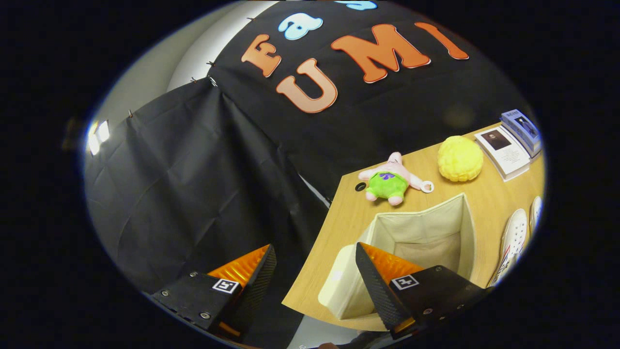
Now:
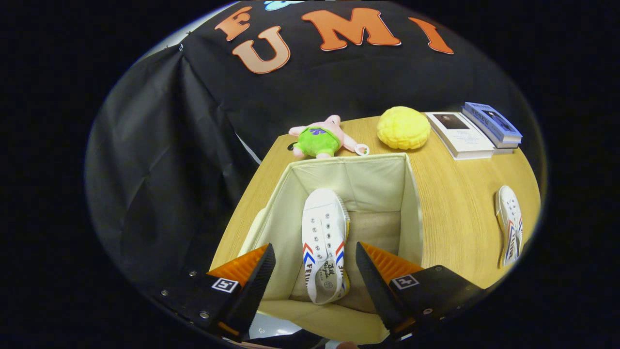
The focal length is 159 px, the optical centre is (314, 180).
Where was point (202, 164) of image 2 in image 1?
[270, 205]
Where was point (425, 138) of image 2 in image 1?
[480, 168]
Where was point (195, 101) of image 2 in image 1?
[252, 144]
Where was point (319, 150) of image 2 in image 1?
[391, 194]
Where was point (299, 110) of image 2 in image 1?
[357, 147]
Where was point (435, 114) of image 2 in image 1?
[482, 134]
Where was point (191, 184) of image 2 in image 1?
[260, 224]
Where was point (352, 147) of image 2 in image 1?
[418, 185]
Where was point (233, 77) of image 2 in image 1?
[285, 119]
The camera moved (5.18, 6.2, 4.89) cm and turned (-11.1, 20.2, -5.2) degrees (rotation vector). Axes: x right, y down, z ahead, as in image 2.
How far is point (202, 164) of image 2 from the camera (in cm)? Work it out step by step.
In image 1: (270, 205)
Lens distortion: too large to triangulate
Depth by eye ≈ 68.6 cm
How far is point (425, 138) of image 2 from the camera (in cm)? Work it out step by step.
In image 1: (480, 168)
Lens distortion: too large to triangulate
Depth by eye ≈ 34.0 cm
